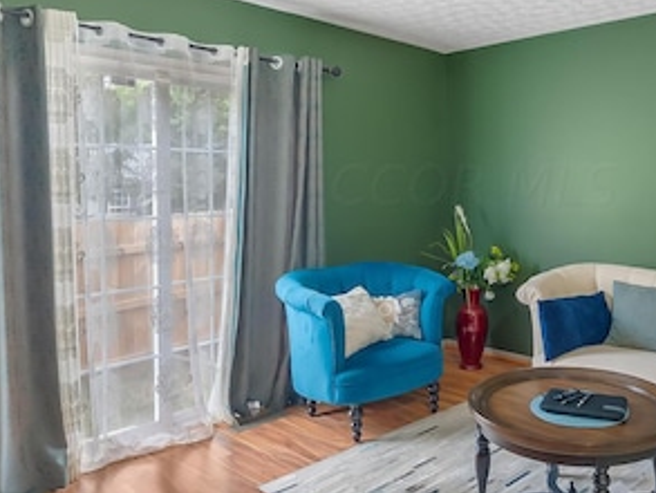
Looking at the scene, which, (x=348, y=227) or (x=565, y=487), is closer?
(x=565, y=487)

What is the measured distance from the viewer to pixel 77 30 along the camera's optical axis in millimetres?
3099

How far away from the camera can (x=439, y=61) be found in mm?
4824

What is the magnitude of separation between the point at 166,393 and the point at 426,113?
110 inches

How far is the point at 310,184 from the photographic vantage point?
395cm

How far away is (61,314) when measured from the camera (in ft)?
10.4

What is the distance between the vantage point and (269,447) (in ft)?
11.3

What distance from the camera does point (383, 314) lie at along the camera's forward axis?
3.63m

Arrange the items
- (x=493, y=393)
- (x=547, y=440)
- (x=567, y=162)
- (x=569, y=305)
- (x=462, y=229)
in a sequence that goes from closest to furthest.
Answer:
(x=547, y=440), (x=493, y=393), (x=569, y=305), (x=567, y=162), (x=462, y=229)

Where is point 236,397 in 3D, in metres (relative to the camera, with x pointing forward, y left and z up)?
(3.82, 0.48, -0.89)

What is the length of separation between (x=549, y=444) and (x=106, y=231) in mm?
2458

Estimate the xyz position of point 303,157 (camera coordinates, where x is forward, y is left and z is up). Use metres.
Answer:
(3.89, 0.12, 0.60)

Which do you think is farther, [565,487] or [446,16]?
[446,16]

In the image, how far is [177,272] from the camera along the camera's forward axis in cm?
361

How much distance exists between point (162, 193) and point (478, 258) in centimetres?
230

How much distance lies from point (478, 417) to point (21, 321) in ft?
7.04

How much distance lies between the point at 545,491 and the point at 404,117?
3.00 metres

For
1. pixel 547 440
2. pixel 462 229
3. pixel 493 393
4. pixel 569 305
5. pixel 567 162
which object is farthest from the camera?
pixel 462 229

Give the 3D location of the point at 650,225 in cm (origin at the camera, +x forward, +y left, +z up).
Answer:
(351, -221, 13)

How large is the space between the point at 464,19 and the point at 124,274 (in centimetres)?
264

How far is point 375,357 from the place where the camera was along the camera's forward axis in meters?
3.39

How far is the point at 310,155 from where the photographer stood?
3.93m

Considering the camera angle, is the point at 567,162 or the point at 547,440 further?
the point at 567,162
